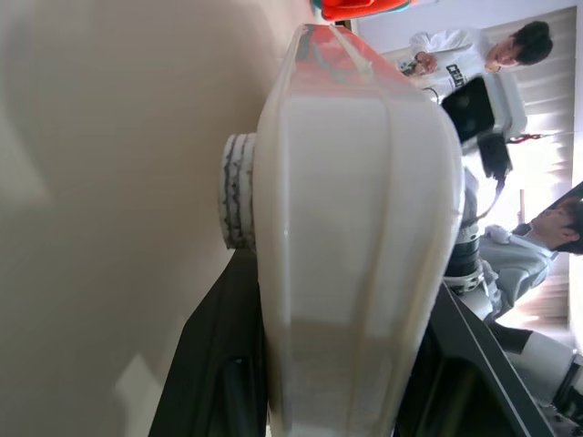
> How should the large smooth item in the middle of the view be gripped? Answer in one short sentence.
Hold it by its opposite sides with a firm but gentle grip so it doesn't slip or get squashed.
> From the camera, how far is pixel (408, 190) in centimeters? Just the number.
5.3
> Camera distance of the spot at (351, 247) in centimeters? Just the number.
5.3
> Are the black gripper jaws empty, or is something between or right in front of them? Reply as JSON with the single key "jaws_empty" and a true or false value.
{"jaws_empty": false}
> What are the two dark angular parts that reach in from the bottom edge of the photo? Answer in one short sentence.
They are the jaws of the gripper.
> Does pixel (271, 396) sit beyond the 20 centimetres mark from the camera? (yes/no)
No
